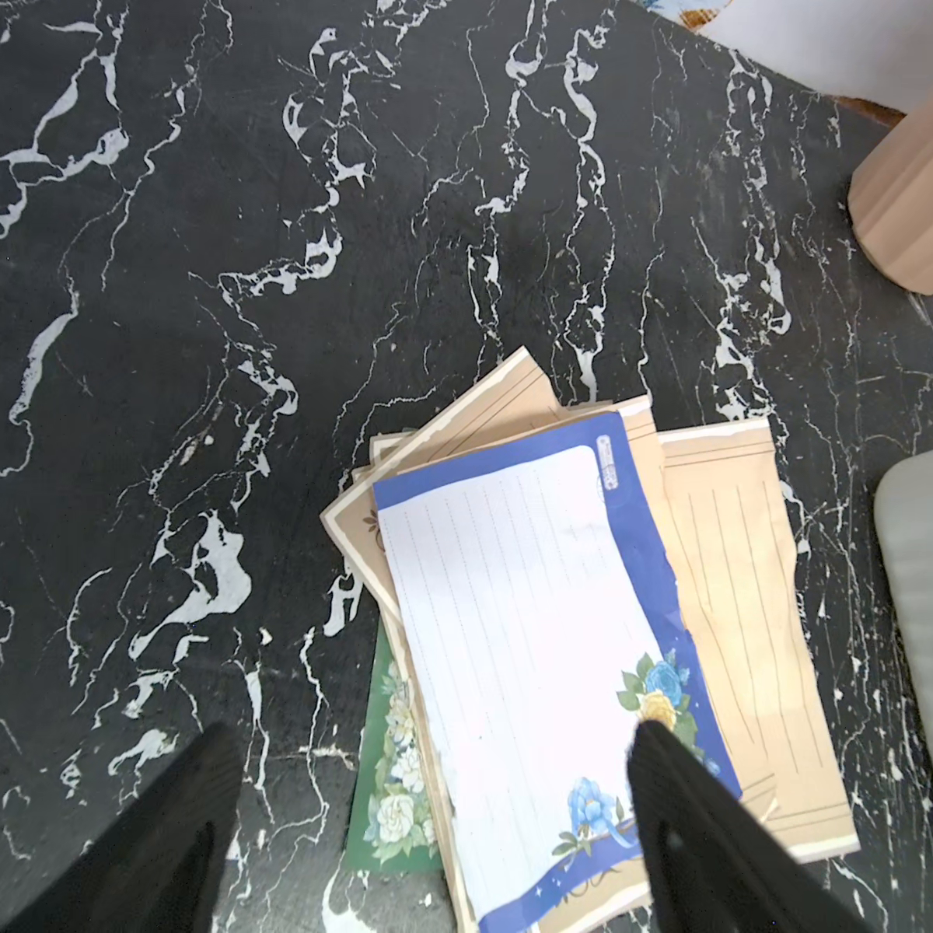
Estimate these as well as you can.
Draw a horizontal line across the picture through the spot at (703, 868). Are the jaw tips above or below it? Above
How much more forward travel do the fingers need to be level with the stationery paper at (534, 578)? 11.6 cm
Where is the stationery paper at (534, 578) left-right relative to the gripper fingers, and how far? Right 4.2 cm
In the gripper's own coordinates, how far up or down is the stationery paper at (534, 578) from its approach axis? Down 5.8 cm
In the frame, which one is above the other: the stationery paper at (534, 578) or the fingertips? The stationery paper at (534, 578)
